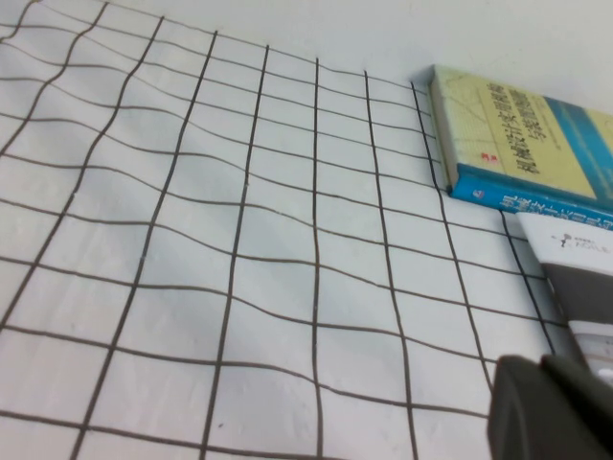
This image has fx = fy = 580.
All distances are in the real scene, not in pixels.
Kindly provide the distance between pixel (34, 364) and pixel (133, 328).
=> Around 4 cm
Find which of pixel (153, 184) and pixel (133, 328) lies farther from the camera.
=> Pixel (153, 184)
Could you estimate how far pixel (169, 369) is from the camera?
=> Around 26 cm
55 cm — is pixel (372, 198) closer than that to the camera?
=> Yes
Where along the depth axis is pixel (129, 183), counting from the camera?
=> Around 34 cm
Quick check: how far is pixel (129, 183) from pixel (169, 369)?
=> Around 13 cm
